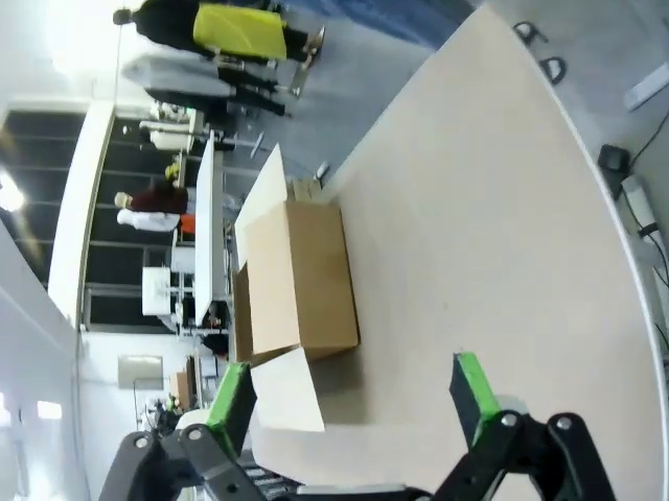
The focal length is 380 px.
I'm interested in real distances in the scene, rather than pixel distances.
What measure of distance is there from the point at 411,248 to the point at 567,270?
22.5 centimetres

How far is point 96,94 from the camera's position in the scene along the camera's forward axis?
4.65 meters

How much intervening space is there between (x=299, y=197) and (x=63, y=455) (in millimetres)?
5052

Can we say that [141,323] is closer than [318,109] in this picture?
No

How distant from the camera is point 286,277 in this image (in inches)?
22.86

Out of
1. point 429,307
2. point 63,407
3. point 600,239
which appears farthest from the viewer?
point 63,407

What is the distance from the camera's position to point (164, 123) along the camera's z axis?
457.3 cm

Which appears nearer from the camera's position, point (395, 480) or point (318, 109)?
point (395, 480)

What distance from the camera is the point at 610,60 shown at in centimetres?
82.6

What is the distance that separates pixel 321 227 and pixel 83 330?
6077mm

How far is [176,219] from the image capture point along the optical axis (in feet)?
16.65

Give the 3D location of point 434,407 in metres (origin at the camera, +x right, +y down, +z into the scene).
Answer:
(0.121, 0.182, 0.434)

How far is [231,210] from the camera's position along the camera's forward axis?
5.28 m

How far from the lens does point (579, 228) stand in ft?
0.93

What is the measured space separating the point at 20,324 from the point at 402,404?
4074 millimetres

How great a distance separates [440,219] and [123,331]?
621.0 centimetres

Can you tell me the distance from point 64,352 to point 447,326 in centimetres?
563.2

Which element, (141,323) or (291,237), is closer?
(291,237)

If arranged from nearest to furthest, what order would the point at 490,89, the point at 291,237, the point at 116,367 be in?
the point at 490,89 → the point at 291,237 → the point at 116,367

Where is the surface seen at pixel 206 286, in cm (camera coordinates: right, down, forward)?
(-70.8, 13.9, 197.0)

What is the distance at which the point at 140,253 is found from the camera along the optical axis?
5717 millimetres

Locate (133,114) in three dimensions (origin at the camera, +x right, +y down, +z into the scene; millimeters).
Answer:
(-3600, -2601, 5666)

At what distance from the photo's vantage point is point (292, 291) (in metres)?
0.56
